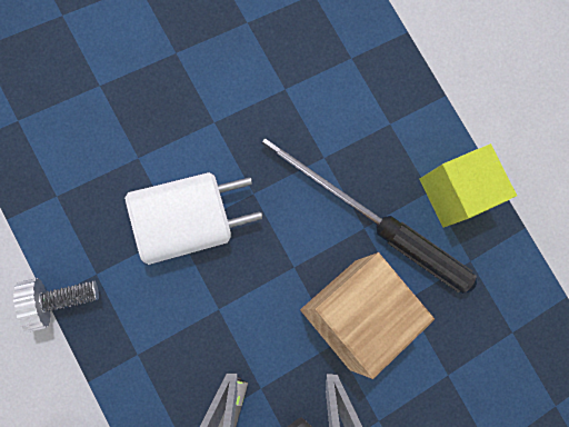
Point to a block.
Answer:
(367,315)

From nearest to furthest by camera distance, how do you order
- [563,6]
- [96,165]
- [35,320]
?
[35,320]
[96,165]
[563,6]

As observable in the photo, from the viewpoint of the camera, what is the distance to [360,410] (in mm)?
273

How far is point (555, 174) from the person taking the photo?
0.317 metres

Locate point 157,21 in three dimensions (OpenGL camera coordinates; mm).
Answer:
(-72, 108, -296)

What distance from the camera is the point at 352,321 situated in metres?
0.240

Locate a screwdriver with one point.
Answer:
(398, 235)

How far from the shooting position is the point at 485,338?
0.952 ft

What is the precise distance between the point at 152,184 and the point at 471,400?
0.677 ft

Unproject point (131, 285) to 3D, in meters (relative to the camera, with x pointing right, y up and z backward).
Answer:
(-0.078, -0.036, -0.267)

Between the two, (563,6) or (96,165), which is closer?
(96,165)

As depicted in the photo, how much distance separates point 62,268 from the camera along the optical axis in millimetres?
264

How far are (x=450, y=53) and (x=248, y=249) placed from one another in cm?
17.3

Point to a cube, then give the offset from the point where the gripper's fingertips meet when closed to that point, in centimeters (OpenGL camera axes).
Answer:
[468,186], offset (9.6, 6.4, -11.7)

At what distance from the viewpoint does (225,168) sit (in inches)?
11.25

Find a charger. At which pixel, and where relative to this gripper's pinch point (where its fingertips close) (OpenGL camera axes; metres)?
(182, 217), offset (-0.049, 0.048, -0.101)

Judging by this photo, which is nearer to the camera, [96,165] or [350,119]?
[96,165]

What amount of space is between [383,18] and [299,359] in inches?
8.11

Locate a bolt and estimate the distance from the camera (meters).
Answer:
[42,303], 0.245 meters

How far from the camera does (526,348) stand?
0.961 ft

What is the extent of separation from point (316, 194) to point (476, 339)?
0.119m

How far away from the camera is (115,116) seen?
0.282 meters
